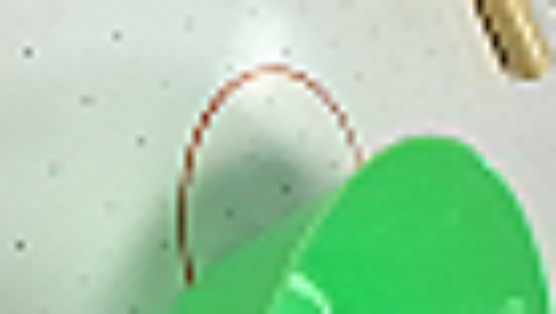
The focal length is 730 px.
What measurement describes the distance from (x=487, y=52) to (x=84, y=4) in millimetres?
311

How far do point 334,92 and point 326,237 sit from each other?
0.248 feet

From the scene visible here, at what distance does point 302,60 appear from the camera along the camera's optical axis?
1.021 feet

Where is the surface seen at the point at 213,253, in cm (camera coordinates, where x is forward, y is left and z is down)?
(26.0, 2.4, 3.5)

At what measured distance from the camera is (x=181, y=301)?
0.228 m

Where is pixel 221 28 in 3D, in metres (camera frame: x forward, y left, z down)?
(0.271, 0.021, -0.048)

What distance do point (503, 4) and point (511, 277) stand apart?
0.213 m

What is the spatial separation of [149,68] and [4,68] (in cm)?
5.5

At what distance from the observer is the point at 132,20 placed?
0.780ft

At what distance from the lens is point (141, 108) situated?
23.8 cm

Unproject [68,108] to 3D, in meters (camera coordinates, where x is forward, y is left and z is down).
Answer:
(0.215, 0.063, -0.015)

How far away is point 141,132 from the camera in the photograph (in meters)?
0.237

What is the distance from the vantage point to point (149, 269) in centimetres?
23.6

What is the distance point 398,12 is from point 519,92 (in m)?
0.164

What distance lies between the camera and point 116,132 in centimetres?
22.9

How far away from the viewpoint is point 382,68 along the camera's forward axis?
36.5 centimetres

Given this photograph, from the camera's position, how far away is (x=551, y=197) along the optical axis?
1.816 feet

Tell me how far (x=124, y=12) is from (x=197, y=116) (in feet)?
0.150
